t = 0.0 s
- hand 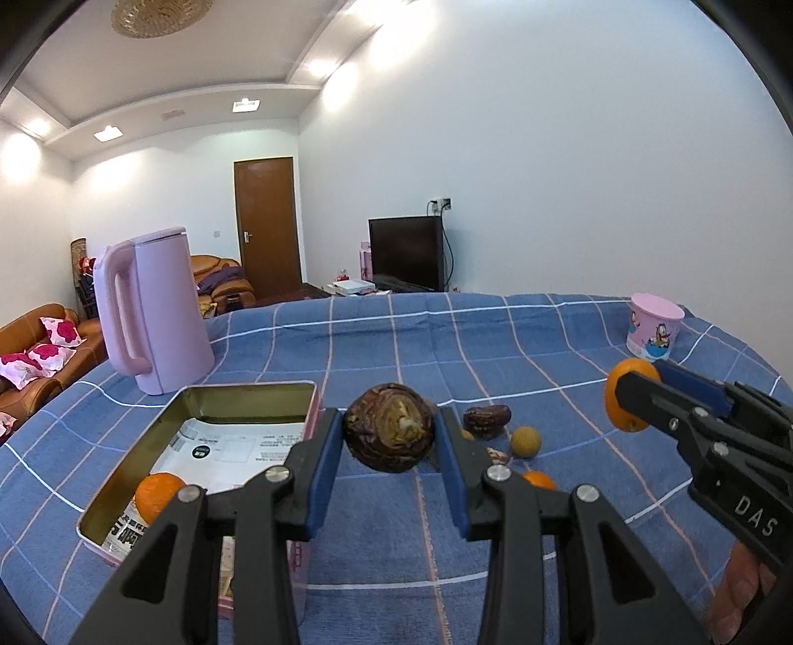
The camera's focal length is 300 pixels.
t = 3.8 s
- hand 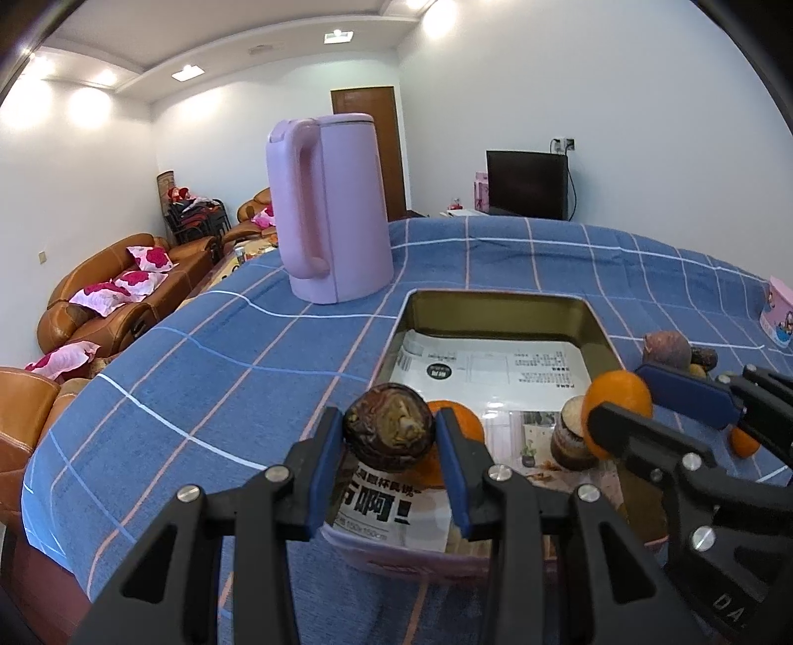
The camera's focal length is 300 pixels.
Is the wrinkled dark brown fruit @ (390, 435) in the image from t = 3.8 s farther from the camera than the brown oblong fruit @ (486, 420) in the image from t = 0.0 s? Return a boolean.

False

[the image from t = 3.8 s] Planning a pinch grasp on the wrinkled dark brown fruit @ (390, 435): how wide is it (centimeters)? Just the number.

3.4

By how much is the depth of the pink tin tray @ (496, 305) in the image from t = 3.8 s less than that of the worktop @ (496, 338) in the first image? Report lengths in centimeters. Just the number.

18.1

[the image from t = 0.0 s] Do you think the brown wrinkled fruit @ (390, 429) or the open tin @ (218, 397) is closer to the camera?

brown wrinkled fruit

